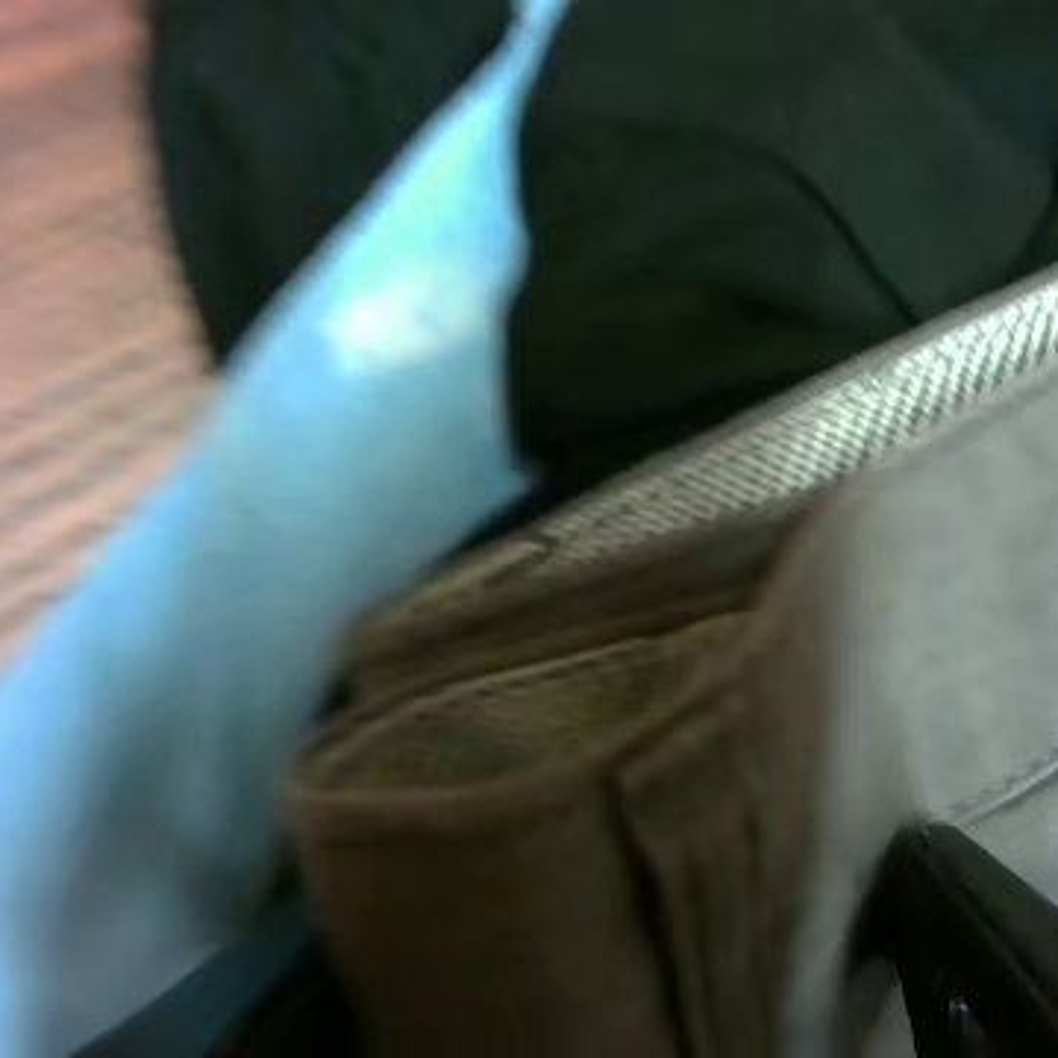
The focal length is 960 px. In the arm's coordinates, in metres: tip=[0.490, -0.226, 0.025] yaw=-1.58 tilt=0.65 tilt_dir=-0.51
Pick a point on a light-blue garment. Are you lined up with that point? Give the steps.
Light-blue garment: at (80, 847)
Going straight down, the gripper lands at: (662, 875)
Gap right in the image ≈ -0.056 m
Gap up in the image ≈ 0.001 m
Image right, in the arm's axes = (cos(yaw), sin(yaw)) = (cos(-1.58), sin(-1.58)) = (-0.009, -1.000)
Image up, in the arm's axes = (-sin(yaw), cos(yaw)) = (1.000, -0.009)
Move = gap right * image right + gap up * image up = -0.056 * (-0.009, -1.000) + 0.001 * (1.000, -0.009) = (0.002, 0.056) m
New position = tip + move = (0.490, -0.226) + (0.002, 0.056) = (0.492, -0.170) m
Length of the move = sqrt(0.002^2 + 0.056^2) = 0.056 m
Lined up (within 0.02 m)? 0.056 >= 0.02, so no
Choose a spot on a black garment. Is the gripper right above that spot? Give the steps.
Black garment: at (812, 163)
Going straight down, the gripper lands at: (662, 875)
Gap right in the image ≈ 0.017 m
Gap up in the image ≈ 0.079 m
Image right, in the arm's axes = (cos(yaw), sin(yaw)) = (cos(-1.58), sin(-1.58)) = (-0.009, -1.000)
Image up, in the arm's axes = (-sin(yaw), cos(yaw)) = (1.000, -0.009)
Move = gap right * image right + gap up * image up = 0.017 * (-0.009, -1.000) + 0.079 * (1.000, -0.009) = (0.079, -0.018) m
New position = tip + move = (0.490, -0.226) + (0.079, -0.018) = (0.569, -0.244) m
Length of the move = sqrt(0.079^2 + (-0.018)^2) = 0.081 m
Lined up (within 0.02 m)? 0.081 >= 0.02, so no
